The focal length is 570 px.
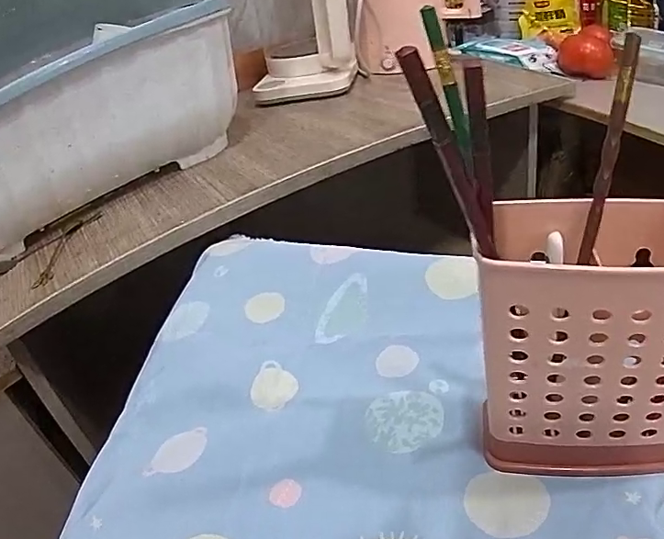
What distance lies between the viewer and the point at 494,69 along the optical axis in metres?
0.809

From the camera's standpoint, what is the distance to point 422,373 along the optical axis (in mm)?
384

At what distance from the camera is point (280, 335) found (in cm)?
43.6

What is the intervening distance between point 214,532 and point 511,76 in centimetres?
71.9

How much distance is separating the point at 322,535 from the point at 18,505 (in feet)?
1.593

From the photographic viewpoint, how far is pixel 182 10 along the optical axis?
0.527 metres

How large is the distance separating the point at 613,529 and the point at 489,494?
0.075 metres

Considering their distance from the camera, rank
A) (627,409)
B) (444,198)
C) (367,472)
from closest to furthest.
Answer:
(627,409) < (367,472) < (444,198)

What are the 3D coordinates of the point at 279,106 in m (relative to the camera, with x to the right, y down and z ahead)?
(-0.078, -0.231, 0.778)

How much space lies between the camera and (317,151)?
1.999ft

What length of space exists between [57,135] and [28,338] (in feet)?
0.670

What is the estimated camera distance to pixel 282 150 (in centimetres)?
63.2

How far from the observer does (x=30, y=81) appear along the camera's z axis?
0.468 m

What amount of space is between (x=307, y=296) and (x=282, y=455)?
155mm

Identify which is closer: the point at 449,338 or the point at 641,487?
the point at 641,487

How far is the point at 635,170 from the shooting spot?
800 mm

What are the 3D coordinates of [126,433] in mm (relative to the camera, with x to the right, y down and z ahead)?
(-154, 112, 382)

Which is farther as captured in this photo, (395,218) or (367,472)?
(395,218)

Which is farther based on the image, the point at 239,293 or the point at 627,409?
the point at 239,293

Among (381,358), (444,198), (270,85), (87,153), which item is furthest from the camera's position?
(444,198)

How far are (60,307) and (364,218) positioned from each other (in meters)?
0.722

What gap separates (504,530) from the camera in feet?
0.889

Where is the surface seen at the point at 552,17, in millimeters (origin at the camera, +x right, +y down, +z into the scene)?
(369, -472, 896)
